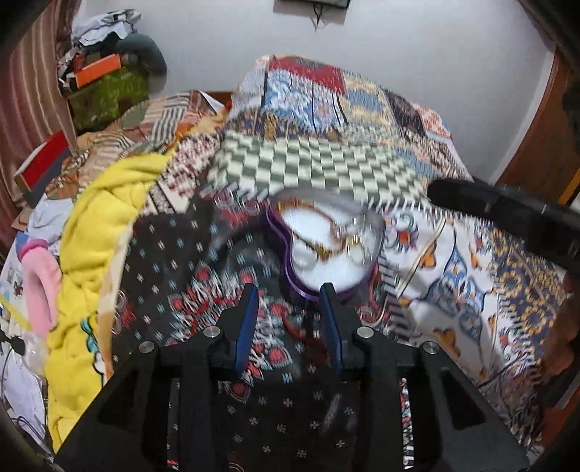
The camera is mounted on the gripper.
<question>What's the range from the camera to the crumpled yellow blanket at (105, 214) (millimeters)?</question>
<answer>217 mm from the camera.</answer>
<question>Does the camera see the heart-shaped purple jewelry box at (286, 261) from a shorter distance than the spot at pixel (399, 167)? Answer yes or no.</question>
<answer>Yes</answer>
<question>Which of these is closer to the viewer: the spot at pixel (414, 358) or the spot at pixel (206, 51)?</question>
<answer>I'd say the spot at pixel (414, 358).</answer>
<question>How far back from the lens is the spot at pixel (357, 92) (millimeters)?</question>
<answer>Approximately 568 mm.</answer>
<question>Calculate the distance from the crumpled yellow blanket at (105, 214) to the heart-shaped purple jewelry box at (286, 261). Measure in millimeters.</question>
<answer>I get 255 mm.</answer>
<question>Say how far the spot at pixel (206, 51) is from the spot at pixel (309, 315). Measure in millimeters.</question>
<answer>Somewhere around 1543 mm.</answer>
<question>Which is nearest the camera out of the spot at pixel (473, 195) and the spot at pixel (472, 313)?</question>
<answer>Closer: the spot at pixel (473, 195)</answer>
